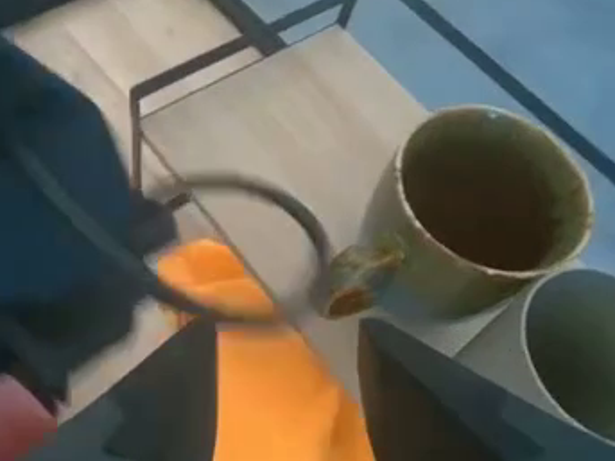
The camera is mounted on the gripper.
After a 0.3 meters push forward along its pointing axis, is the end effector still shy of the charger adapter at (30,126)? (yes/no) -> I'd need a view that shows the charger adapter, and this one doesn't.
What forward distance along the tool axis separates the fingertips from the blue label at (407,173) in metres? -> I can't answer that: there isn't a blue label in the photo.
